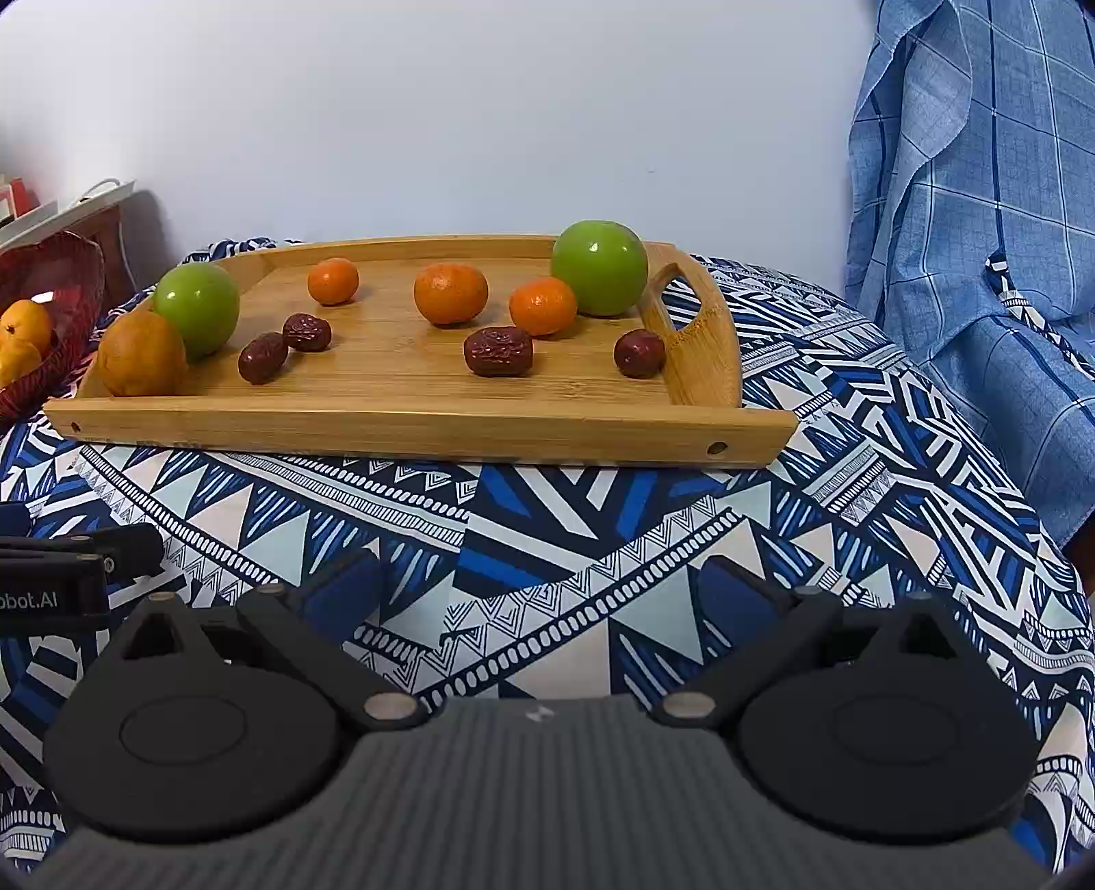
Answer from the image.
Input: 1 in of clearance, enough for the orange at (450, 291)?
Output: No
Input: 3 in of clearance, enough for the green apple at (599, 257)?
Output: Yes
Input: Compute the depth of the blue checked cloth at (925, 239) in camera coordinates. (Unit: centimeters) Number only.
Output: 37.5
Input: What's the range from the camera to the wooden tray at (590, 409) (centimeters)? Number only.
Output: 18.0
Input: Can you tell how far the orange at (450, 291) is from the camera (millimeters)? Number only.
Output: 259
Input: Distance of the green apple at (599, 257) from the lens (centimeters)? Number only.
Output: 26.6
